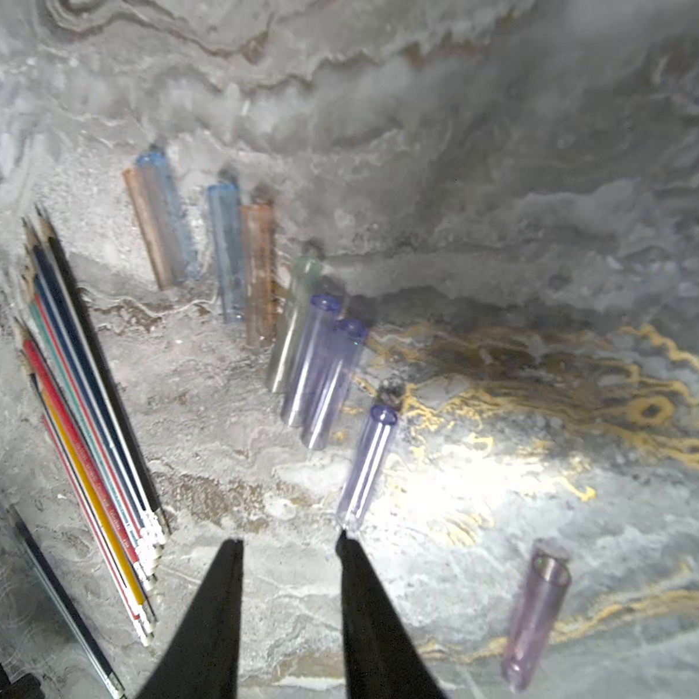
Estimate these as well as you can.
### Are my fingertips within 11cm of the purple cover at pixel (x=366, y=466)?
yes

